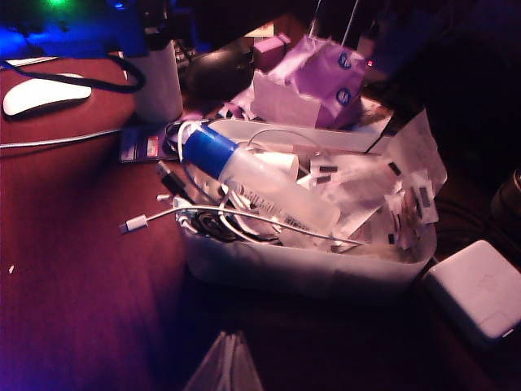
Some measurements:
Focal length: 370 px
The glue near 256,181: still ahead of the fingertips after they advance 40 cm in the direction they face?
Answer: no
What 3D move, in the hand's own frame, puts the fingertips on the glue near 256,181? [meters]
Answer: The TCP reaches the glue near 256,181 after a tool-frame translation of 0.003 m to the left, 0.078 m down and 0.220 m forward.
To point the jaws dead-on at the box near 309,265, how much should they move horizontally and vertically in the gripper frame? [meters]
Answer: The in-plane displacement from the gripper axis to the box near 309,265 amounts to 0.043 m to the right and 0.133 m down.
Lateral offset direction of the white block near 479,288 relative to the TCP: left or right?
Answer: Measured against the claw, the white block near 479,288 lies right.
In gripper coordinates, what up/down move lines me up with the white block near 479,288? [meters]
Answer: The TCP, moving up or down in the gripper's own frame to center on the white block near 479,288, needs to go 0.173 m down.
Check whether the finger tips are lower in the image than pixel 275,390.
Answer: No.
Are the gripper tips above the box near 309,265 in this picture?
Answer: No.
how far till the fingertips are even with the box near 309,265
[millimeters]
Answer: The remaining forward travel before the fingers are even with the box near 309,265 is 173 mm.
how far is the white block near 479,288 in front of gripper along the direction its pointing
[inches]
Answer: Along the gripper's pointing direction, the white block near 479,288 lies ahead of the fingertips by 7.5 in.
